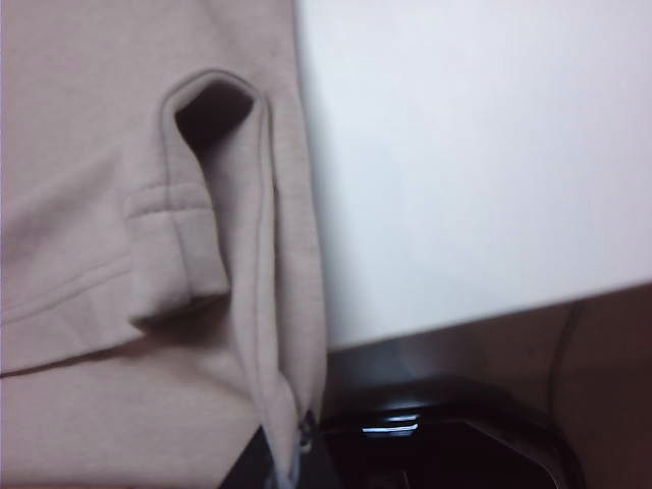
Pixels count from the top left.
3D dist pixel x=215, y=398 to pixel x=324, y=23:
112 mm
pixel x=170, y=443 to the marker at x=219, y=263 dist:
Not in the image
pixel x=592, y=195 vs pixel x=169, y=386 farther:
Pixel x=169, y=386
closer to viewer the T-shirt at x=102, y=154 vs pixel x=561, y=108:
Pixel x=561, y=108
